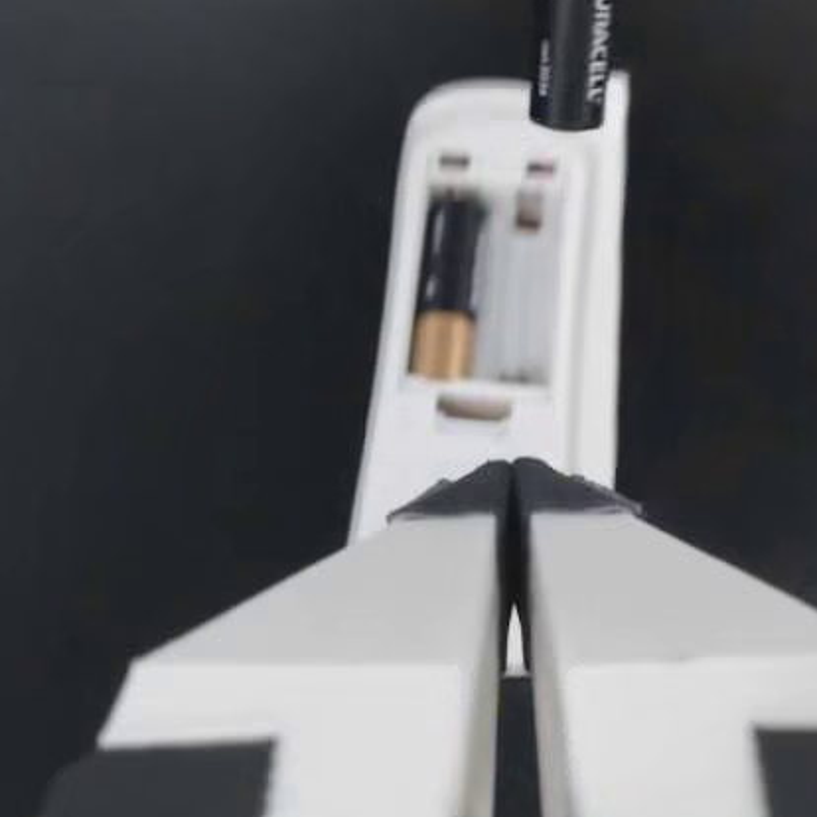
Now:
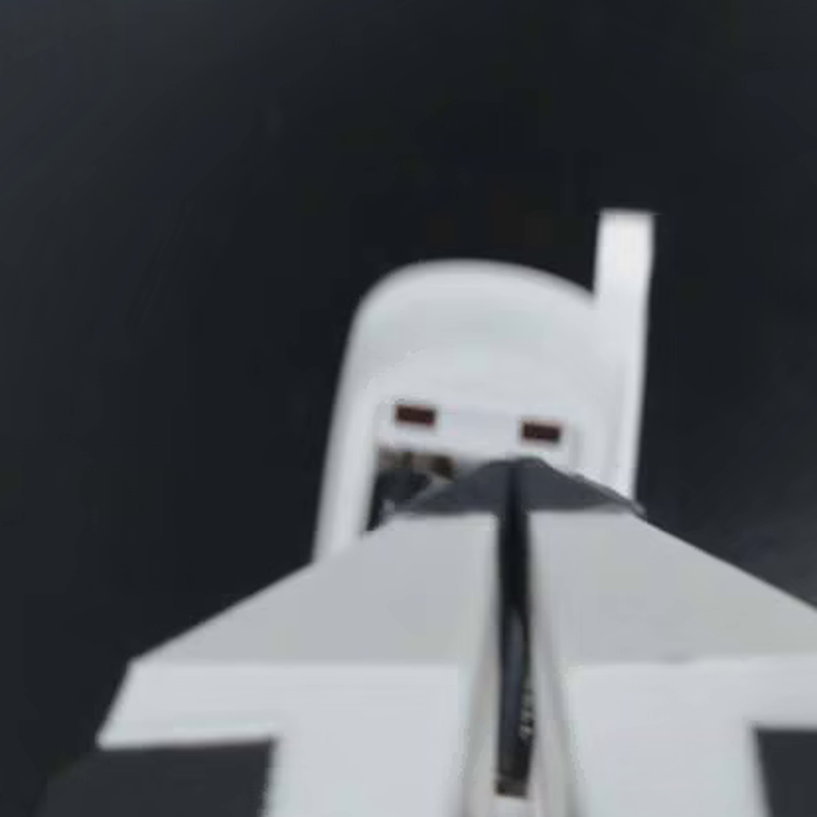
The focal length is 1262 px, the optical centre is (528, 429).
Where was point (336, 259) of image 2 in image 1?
[405, 76]
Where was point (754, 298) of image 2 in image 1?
[706, 98]
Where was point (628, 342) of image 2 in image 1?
[615, 126]
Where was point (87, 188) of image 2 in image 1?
[227, 33]
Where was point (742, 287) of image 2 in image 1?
[697, 90]
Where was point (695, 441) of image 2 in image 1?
[666, 191]
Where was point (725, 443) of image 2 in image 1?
[687, 192]
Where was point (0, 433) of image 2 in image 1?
[168, 193]
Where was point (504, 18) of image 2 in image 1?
out of view
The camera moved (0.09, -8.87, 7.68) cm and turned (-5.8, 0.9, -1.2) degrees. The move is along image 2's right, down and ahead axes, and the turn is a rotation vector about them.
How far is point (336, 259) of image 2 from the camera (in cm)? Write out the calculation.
In image 1: (405, 76)
Lens distortion: small
Without the rotation = (405, 76) rotated by (5.8, -0.9, 1.2) degrees = (389, -70)
Parallax in y = -70 - 259 = -329 px
Pixels from centre = -70 - 429 = -499 px
Depth = (focal length × move down - pixels from centre × move ahead) / parallax = (1262 × (-8.87) - (-499) × 7.68) / (-329) = (-11193.94 - (-3832.32)) / (-329) = -7361.62 / (-329) = 22.4 cm
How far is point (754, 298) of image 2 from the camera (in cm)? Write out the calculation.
In image 1: (706, 98)
Lens distortion: small
Without the rotation = (706, 98) rotated by (5.8, -0.9, 1.2) degrees = (700, -38)
Parallax in y = -38 - 298 = -336 px
Pixels from centre = -38 - 429 = -467 px
Depth = (focal length × move down - pixels from centre × move ahead) / parallax = (1262 × (-8.87) - (-467) × 7.68) / (-336) = (-11193.94 - (-3586.56)) / (-336) = -7607.38 / (-336) = 22.6 cm
